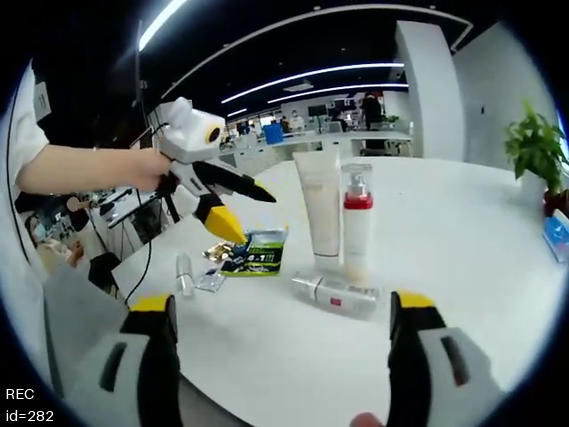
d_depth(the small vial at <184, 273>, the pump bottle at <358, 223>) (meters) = 0.08
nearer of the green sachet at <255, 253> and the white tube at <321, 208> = white tube
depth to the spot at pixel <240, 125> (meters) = 5.25
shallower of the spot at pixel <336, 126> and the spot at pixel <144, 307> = spot at pixel <144, 307>
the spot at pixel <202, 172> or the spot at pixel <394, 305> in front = spot at pixel <394, 305>
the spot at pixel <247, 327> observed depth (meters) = 0.21
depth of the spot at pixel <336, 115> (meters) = 4.42
